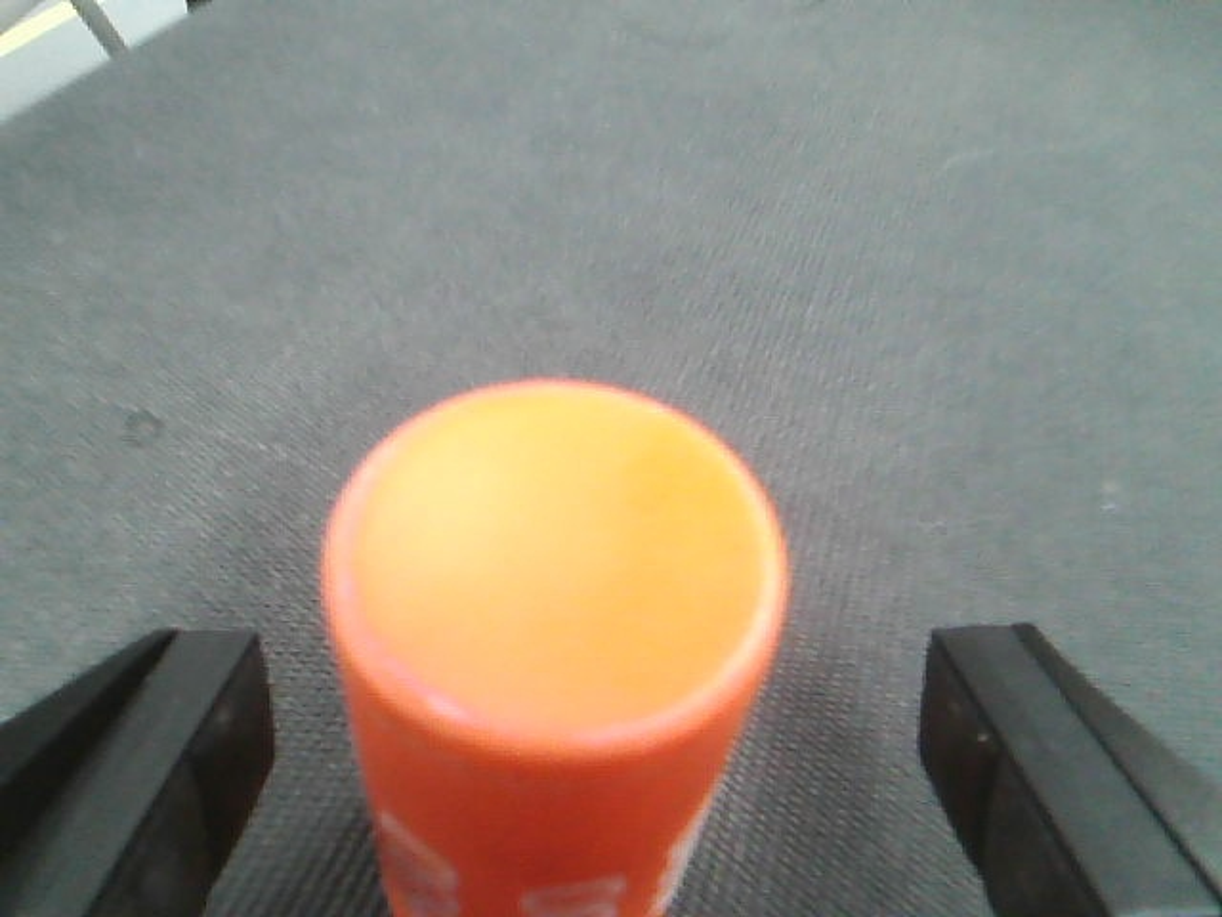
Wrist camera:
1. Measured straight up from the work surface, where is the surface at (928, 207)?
0.0 centimetres
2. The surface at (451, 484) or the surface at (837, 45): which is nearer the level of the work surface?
The surface at (837, 45)
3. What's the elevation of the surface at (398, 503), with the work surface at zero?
7.7 centimetres
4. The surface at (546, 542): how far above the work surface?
7.8 centimetres
